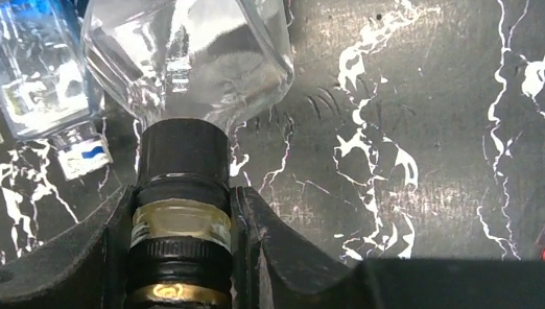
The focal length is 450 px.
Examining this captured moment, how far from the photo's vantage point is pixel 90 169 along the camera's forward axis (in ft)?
0.93

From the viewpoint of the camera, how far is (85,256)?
0.267 ft

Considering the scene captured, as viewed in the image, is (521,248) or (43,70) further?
(521,248)

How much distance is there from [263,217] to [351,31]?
219 millimetres

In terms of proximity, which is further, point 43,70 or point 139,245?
point 43,70

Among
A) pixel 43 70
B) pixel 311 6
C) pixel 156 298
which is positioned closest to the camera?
pixel 156 298

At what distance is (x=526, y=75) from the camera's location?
29.3 cm

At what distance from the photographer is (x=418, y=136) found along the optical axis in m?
0.31

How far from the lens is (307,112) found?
1.028 feet

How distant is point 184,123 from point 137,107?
28 mm

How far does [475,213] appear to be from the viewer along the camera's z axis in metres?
0.31

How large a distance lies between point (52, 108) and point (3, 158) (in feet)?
0.41

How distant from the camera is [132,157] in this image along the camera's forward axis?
33.5 centimetres

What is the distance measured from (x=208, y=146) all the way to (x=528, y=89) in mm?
236

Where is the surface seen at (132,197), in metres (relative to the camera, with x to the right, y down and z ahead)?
(-0.041, 0.013, 0.127)

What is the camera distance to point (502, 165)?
30.3cm

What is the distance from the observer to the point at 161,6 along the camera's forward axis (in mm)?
148

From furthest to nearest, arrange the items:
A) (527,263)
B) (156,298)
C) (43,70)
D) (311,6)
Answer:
(311,6)
(43,70)
(156,298)
(527,263)

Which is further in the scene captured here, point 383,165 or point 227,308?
point 383,165

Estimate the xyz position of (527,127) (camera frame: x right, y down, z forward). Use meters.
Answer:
(0.154, -0.017, 0.298)

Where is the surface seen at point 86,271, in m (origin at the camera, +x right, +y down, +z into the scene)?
(-0.034, 0.021, 0.079)

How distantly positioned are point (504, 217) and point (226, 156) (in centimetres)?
23.3

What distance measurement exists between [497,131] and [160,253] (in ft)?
0.83
